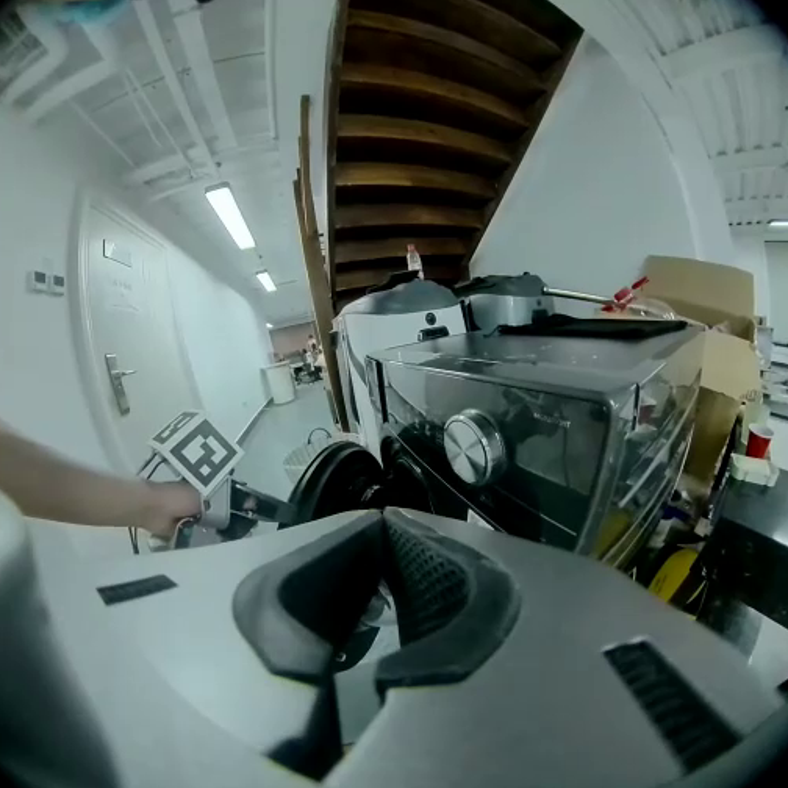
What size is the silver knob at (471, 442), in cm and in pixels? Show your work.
True span ~ 6.1 cm
Edges: (458, 415), (491, 481)
Apparent span = sqrt((491 - 458)**2 + (481 - 415)**2) = 74 px
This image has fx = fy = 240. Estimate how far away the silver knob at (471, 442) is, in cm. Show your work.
Depth = focal length * true span / apparent span = 240 * 6.1 / 74 = 19.8 cm
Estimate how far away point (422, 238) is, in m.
1.657
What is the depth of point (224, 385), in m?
2.351
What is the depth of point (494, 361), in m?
0.227
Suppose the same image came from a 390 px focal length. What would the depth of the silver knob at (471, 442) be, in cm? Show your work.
Depth = focal length * true span / apparent span = 390 * 6.1 / 74 = 32.1 cm
